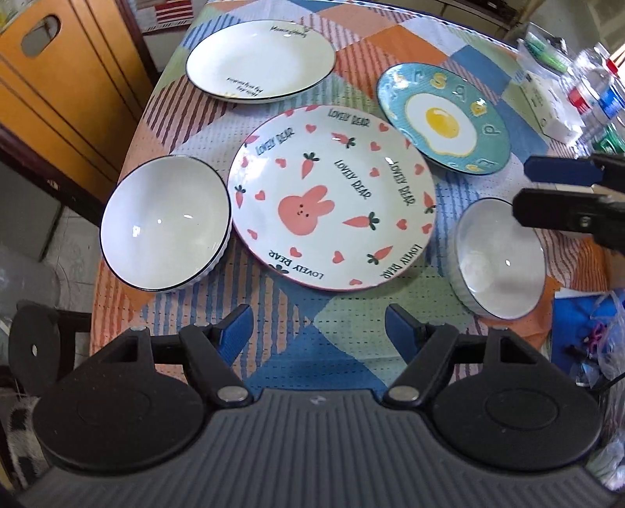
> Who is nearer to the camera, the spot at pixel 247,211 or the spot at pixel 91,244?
The spot at pixel 247,211
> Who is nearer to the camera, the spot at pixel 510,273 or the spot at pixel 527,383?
The spot at pixel 527,383
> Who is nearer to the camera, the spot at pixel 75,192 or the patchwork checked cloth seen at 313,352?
The patchwork checked cloth seen at 313,352
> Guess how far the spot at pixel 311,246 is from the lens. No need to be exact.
26 centimetres
